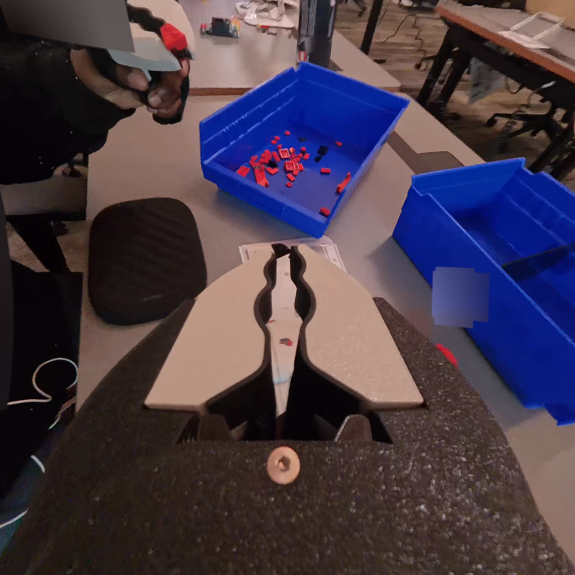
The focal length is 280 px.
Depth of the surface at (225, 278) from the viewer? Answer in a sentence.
Relative to the camera, the surface at (225, 278) sits at a depth of 4.1 inches.

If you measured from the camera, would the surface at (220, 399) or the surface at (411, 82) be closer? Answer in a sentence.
Between the surface at (220, 399) and the surface at (411, 82), the lens is nearest to the surface at (220, 399).

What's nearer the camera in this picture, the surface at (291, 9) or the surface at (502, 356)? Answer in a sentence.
Of the two, the surface at (291, 9) and the surface at (502, 356), the one nearest the camera is the surface at (502, 356).

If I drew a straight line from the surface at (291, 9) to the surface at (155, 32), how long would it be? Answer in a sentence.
The Euclidean distance from the surface at (291, 9) to the surface at (155, 32) measures 46.1 inches.

